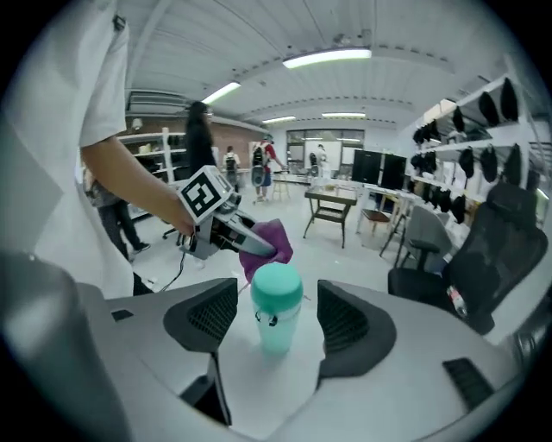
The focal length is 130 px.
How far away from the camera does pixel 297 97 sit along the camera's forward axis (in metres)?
2.910

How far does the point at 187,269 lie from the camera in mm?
1201

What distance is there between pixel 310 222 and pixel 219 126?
15.458 feet

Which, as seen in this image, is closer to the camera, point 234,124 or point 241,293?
point 241,293

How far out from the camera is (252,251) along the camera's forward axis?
211 mm

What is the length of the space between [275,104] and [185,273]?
15.823ft

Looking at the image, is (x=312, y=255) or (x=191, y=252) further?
(x=312, y=255)

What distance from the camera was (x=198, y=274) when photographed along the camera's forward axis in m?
1.162

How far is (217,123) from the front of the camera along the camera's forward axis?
3.882m

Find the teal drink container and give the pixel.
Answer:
[276, 306]

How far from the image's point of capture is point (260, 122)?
5016mm

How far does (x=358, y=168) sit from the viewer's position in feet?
5.440

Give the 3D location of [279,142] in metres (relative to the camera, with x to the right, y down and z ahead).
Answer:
(0.128, -3.496, 5.817)

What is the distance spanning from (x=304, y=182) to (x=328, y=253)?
4.915 meters

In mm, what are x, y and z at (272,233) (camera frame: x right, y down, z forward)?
(-8, 32, 237)

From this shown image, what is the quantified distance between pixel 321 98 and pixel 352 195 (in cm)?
338.9

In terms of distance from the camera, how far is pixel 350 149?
15.267ft

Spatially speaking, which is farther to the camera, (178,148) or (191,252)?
(178,148)
